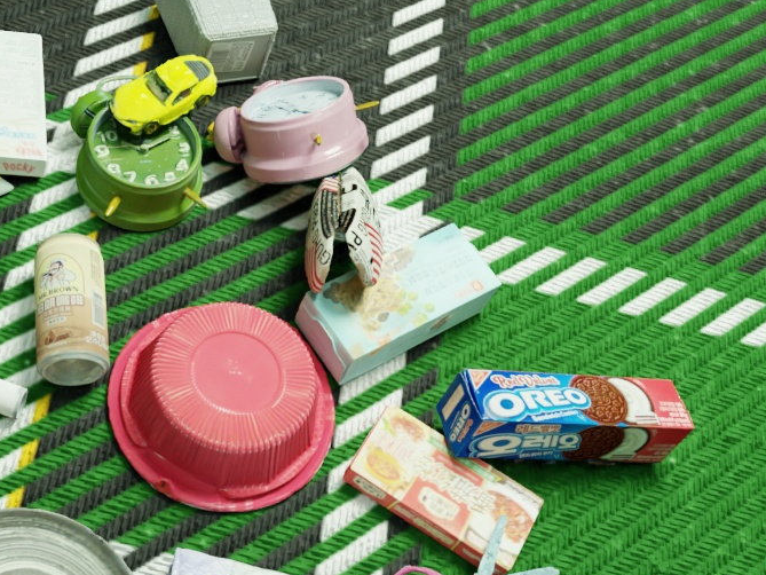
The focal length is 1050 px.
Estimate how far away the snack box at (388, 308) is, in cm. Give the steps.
Endpoints: (310, 345), (483, 259)
Actual size ≈ 17.0 cm
Size in the image = √((483 - 310)² + (345 - 259)²) = 193 px
Distance from the camera = focal length × actual size / size in the image = 1050 × 17.0 / 193 = 92.5 cm
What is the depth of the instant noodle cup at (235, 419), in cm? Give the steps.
Endpoints: (107, 407), (335, 407)
Actual size ≈ 18.5 cm
Size in the image = 335 - 107 = 228 px
Distance from the camera = focal length × actual size / size in the image = 1050 × 18.5 / 228 = 85.2 cm
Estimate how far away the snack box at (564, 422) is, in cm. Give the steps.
Endpoints: (436, 411), (693, 422)
Actual size ≈ 21.8 cm
Size in the image = √((693 - 436)² + (422 - 411)²) = 257 px
Distance from the camera = focal length × actual size / size in the image = 1050 × 21.8 / 257 = 89.1 cm
